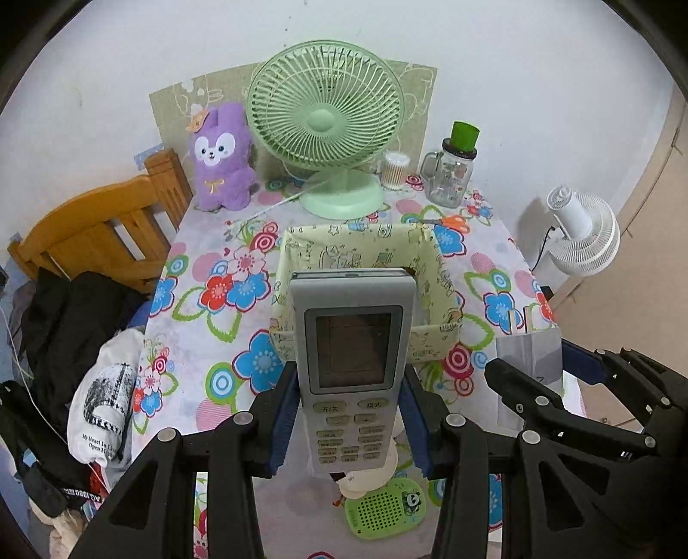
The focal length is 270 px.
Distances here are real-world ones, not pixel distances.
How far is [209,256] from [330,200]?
0.248 meters

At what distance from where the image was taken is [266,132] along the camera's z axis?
1.018ft

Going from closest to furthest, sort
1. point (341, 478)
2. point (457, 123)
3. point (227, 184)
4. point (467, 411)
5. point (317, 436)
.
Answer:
1. point (317, 436)
2. point (341, 478)
3. point (467, 411)
4. point (457, 123)
5. point (227, 184)

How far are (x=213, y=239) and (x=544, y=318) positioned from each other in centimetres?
62.3

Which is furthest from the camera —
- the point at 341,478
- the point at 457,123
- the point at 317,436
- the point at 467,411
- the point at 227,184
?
the point at 227,184

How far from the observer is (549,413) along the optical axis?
78 millimetres

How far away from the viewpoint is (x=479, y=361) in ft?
1.087

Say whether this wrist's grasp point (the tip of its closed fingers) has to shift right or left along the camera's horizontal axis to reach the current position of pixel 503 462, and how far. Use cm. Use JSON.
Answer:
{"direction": "right", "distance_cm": 4.9}

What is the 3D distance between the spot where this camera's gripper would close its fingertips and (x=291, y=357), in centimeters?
16.6

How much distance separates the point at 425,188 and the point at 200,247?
18.92 inches

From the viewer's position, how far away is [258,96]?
0.255 metres

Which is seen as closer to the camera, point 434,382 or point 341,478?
point 341,478

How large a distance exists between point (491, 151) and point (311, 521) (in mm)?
825

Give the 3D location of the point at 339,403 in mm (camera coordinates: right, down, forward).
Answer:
(-3, 44, 106)

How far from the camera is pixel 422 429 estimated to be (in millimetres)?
75

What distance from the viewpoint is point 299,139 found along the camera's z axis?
30.7 centimetres

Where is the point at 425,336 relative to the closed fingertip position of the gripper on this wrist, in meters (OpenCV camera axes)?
(0.079, 0.002, 0.124)

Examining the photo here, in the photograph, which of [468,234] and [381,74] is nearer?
[381,74]

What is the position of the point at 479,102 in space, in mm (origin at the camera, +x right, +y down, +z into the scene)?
(304, -452, 418)

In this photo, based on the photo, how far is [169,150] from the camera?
395 mm

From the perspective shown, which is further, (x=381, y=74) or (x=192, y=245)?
(x=192, y=245)

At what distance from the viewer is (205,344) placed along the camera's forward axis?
0.333 meters

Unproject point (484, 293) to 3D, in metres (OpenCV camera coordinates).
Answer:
(0.228, -0.010, 0.394)

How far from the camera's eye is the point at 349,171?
530 millimetres

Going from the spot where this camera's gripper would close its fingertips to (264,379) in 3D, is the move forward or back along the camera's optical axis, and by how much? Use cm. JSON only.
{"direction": "forward", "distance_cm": 18.2}

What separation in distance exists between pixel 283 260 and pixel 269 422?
0.237 meters

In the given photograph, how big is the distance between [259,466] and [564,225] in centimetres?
85.2
